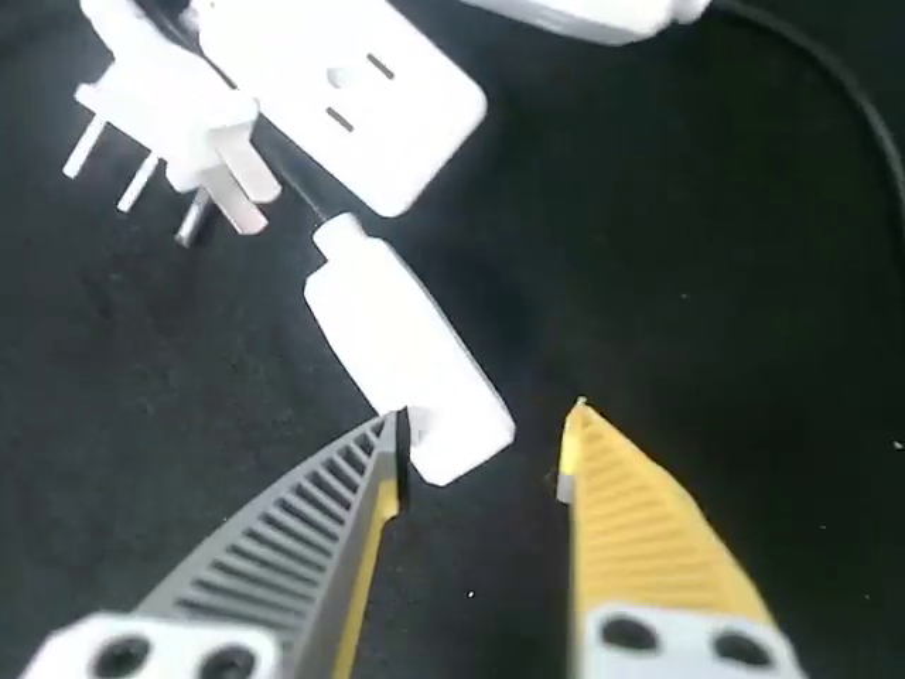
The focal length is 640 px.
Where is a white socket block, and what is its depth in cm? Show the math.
Position in the image: (403, 355)
Edges: (317, 231), (480, 464)
Size in the image = √((480 − 317)² + (464 − 231)²) = 284 px
Actual size ≈ 5.6 cm
Depth = focal length × actual size ÷ size in the image = 640 × 5.6 ÷ 284 = 12.6 cm
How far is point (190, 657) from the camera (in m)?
0.07
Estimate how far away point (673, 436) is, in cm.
15.6
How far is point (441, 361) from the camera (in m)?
0.12
